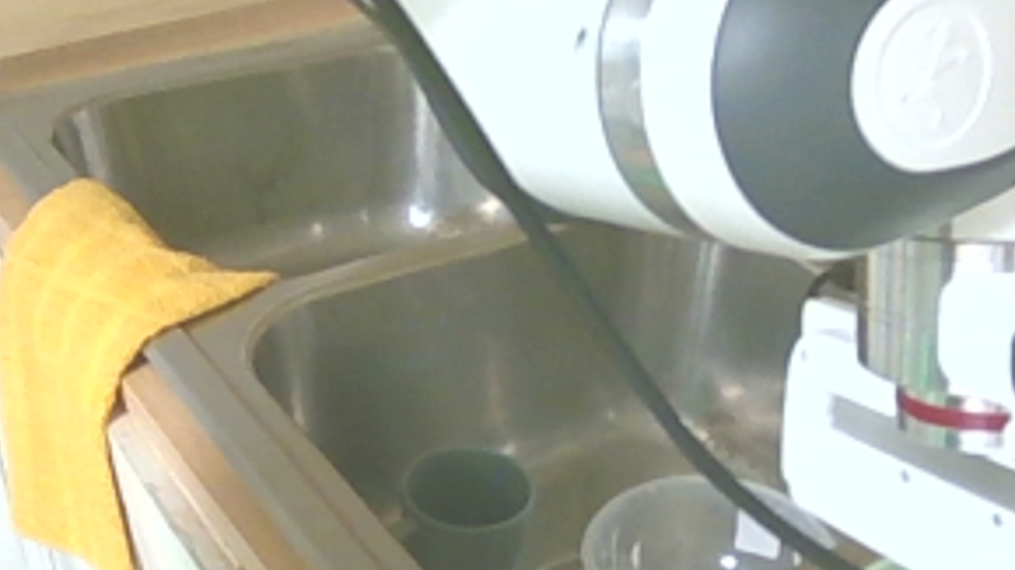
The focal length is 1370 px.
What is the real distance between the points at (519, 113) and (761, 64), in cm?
9.8
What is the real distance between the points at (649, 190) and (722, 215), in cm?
2.5
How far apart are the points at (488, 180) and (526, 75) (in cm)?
5.3
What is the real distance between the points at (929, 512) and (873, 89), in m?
0.185
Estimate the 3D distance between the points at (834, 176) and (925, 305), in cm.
9.4
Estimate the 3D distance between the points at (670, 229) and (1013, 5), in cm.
10.3
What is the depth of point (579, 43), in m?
0.365
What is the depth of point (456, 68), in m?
0.406
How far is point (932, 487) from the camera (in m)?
0.451
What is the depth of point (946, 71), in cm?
32.2
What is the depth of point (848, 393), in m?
0.491
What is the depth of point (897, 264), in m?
0.406
